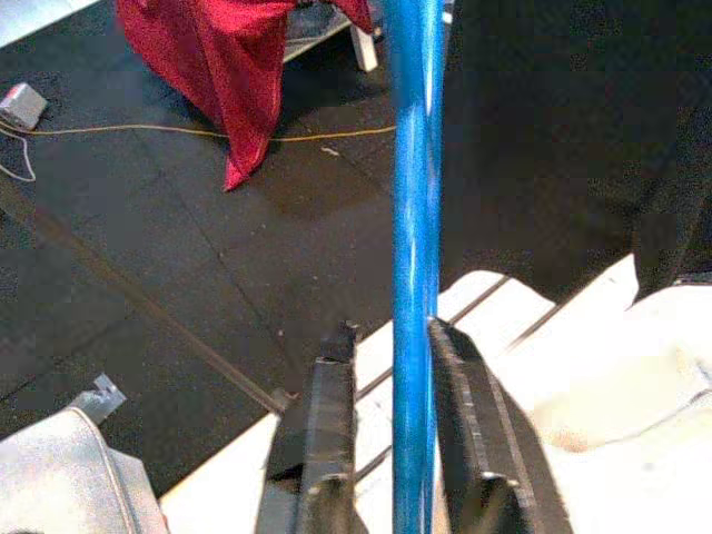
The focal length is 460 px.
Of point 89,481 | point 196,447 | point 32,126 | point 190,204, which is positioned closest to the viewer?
point 89,481

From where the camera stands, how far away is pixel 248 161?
116.0cm

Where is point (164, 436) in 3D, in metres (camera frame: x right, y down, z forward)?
(-0.373, 0.332, 0.850)

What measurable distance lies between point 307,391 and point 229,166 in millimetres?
1177

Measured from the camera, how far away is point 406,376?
104 mm

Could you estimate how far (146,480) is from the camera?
27.09 inches

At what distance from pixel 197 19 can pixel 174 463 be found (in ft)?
3.002

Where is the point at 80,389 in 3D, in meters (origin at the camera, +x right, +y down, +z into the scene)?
(-0.579, 0.264, 0.923)

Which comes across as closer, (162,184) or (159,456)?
(159,456)

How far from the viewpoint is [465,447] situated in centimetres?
7.0

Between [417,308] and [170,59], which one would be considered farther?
[170,59]

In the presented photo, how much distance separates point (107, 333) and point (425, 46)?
1.077 m

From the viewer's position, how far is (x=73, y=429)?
1.867 ft

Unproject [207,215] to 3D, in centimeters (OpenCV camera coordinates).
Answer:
(-38.5, -12.1, 113.4)

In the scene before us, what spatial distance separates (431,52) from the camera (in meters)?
0.106

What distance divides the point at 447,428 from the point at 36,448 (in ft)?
2.162

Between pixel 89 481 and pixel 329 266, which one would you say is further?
pixel 329 266

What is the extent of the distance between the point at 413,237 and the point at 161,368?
0.947 metres

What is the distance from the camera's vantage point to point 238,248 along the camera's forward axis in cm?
105.8

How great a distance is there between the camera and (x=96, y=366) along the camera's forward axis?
3.105 ft

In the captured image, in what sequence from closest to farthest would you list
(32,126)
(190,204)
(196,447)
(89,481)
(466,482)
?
(466,482)
(89,481)
(196,447)
(190,204)
(32,126)

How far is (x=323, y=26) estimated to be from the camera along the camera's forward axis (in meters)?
1.167
